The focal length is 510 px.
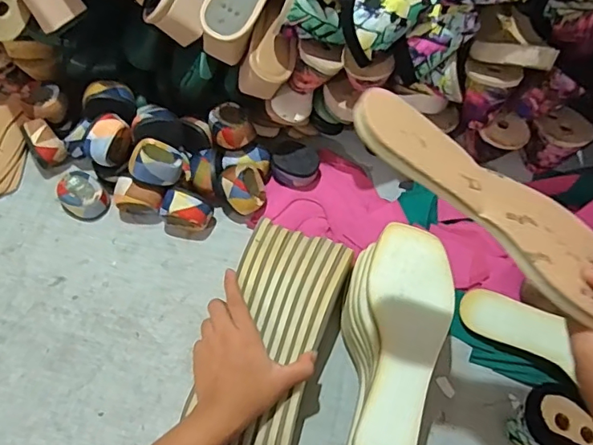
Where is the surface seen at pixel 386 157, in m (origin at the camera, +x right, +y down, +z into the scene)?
(0.055, -0.040, 0.315)

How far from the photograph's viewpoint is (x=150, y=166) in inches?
23.66

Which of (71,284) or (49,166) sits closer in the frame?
(71,284)

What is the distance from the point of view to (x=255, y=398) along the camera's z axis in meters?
0.463

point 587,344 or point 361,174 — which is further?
point 361,174

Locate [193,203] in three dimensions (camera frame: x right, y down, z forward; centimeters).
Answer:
(-12.5, -2.3, 61.4)

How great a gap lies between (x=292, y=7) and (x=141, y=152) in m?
0.238

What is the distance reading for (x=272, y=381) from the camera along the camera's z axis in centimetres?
47.7

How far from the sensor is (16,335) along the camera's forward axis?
1.865 feet

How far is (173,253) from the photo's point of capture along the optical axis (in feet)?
2.065

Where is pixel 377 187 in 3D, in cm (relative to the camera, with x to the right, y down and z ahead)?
(10.8, -4.7, 68.4)

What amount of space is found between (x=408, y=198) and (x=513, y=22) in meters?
0.234

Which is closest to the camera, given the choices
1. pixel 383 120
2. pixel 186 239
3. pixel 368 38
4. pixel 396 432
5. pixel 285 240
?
pixel 383 120

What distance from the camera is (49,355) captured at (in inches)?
22.12

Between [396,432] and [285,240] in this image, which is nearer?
[396,432]

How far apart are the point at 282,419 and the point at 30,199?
43.4 cm

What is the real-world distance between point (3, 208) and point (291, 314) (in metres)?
0.410

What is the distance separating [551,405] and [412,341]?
5.73 inches

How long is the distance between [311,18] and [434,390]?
0.418 m

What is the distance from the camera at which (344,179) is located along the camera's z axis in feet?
2.240

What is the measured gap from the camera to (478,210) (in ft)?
1.090

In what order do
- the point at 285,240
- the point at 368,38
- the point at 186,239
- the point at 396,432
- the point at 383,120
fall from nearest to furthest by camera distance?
the point at 383,120 → the point at 396,432 → the point at 368,38 → the point at 285,240 → the point at 186,239

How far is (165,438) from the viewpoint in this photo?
418mm
